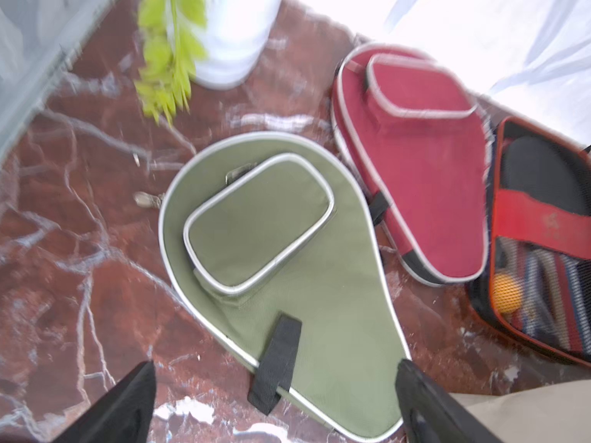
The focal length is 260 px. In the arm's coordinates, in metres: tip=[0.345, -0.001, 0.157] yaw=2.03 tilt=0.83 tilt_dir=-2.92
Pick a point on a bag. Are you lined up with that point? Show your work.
Bag: at (537, 295)
Going straight down, the gripper lands at: (234, 347)
Error right in the image: about 0.330 m
Error up in the image: about 0.045 m
Image right, in the arm's axes = (cos(yaw), sin(yaw)) = (cos(2.03), sin(2.03)) = (-0.443, 0.896)
Image up, in the arm's axes = (-sin(yaw), cos(yaw)) = (-0.896, -0.443)
Move = error right * image right + error up * image up = 0.330 * (-0.443, 0.896) + 0.045 * (-0.896, -0.443) = (-0.187, 0.276) m
Goal = tip + move = (0.345, -0.001) + (-0.187, 0.276) = (0.158, 0.275) m
Distance to move = sqrt((-0.187)^2 + 0.276^2) = 0.333 m
Lined up (within 0.02 m)? 0.333 >= 0.02, so no
